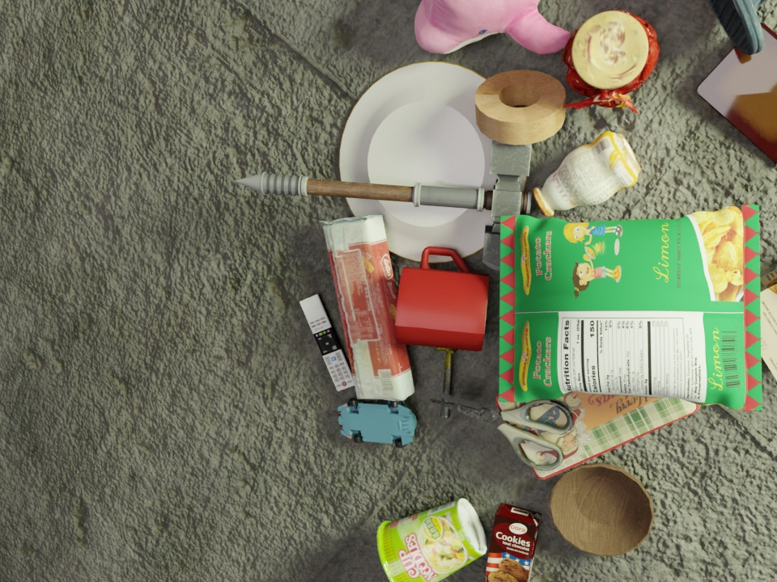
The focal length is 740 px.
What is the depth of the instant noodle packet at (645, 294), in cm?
74.0
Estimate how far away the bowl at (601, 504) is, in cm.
85.3
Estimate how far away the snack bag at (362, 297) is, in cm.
89.0
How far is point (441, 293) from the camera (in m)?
0.796
